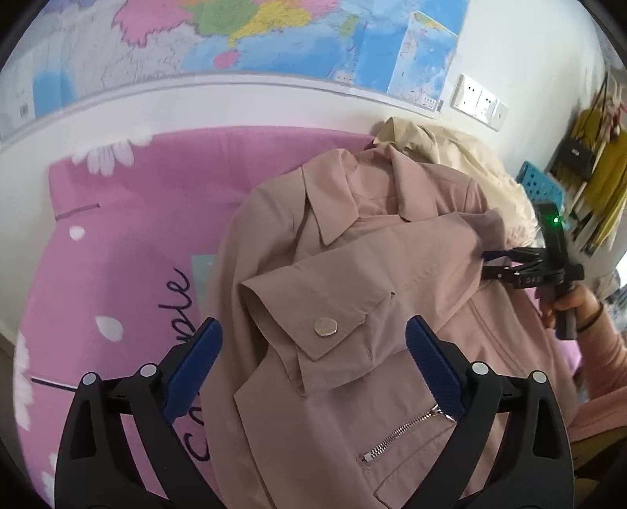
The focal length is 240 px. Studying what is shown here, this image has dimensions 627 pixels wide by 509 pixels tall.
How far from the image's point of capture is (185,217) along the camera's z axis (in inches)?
10.42

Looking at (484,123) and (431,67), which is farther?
(484,123)

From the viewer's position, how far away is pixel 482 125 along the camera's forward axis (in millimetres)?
455

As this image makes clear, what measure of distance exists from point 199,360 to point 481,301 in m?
0.300

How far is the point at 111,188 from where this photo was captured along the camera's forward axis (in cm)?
27.9

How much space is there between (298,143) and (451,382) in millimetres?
378

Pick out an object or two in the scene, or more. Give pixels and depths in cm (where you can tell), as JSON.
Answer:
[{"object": "dusty-pink jacket", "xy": [392, 274]}, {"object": "map", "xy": [255, 35]}, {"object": "silver snap button", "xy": [326, 327]}, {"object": "pink bedspread", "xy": [137, 234], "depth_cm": 22.9}, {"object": "blue crate", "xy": [539, 181]}]

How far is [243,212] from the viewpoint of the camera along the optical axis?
23.1 centimetres

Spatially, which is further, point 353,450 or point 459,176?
point 459,176

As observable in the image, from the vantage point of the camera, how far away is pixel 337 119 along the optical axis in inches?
14.54

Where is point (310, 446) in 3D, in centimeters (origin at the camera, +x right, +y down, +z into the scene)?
(-0.3, 11.9, 11.3)

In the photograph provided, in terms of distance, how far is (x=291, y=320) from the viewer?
15.8cm

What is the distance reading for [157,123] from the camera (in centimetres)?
26.7

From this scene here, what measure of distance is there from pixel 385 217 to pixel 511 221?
275mm

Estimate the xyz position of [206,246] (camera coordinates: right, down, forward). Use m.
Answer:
(-0.116, -0.007, 0.241)

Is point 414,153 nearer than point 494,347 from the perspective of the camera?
No

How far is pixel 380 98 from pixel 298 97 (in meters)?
0.149

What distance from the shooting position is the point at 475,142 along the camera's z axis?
405 millimetres
